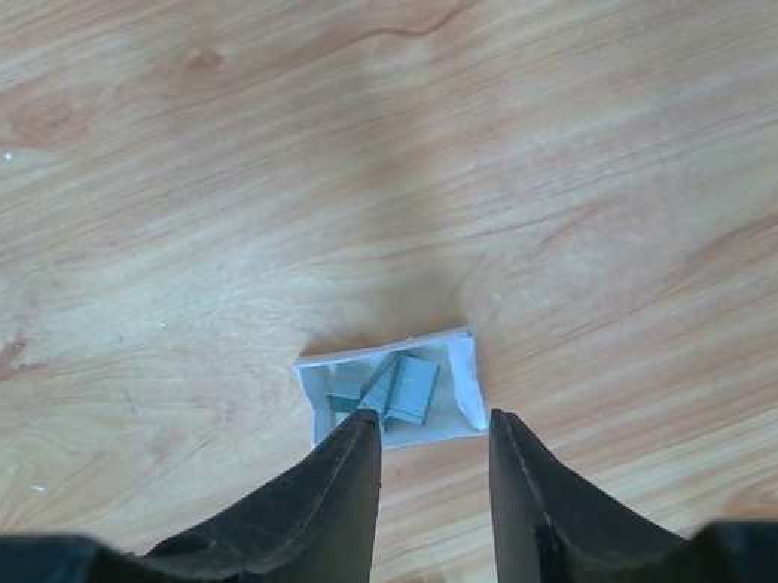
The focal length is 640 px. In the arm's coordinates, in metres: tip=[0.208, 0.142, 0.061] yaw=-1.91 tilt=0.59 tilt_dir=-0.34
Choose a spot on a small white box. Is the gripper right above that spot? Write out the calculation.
Small white box: at (457, 420)
Spot straight below the gripper: (417, 373)
Error right in the image ≈ 0.011 m
Error up in the image ≈ -0.014 m
Image right, in the arm's axes = (cos(yaw), sin(yaw)) = (cos(-1.91), sin(-1.91)) = (-0.333, -0.943)
Image up, in the arm's axes = (-sin(yaw), cos(yaw)) = (0.943, -0.333)
Move = error right × image right + error up × image up = 0.011 × (-0.333, -0.943) + (-0.014) × (0.943, -0.333) = (-0.017, -0.006) m
Target = tip + move = (0.208, 0.142) + (-0.017, -0.006) = (0.191, 0.136) m
Length of the move = √((-0.017)² + (-0.006)²) = 0.018 m
Lined up (within 0.02 m)? 0.018 < 0.02, so yes
